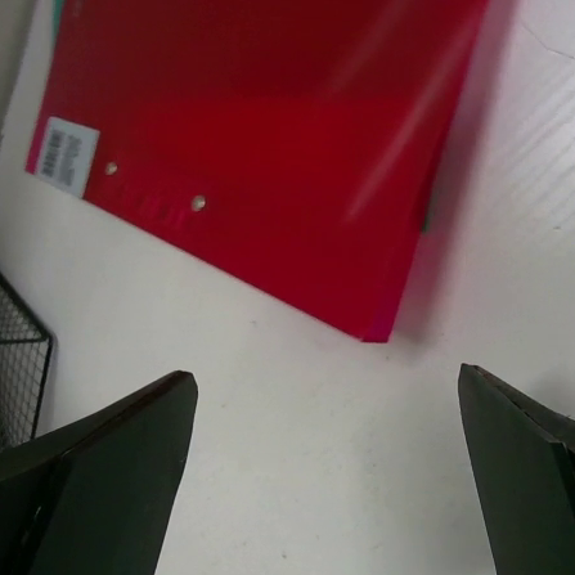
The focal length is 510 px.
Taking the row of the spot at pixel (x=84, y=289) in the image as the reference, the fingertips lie below it.
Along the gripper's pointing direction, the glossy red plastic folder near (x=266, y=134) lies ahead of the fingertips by 4.7in.
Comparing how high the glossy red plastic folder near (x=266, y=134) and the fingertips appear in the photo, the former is higher.
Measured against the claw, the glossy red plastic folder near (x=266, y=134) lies left.
